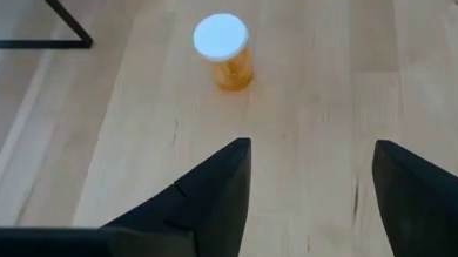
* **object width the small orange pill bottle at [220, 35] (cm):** 4
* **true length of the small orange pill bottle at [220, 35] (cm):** 7
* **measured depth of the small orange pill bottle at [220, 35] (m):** 0.32
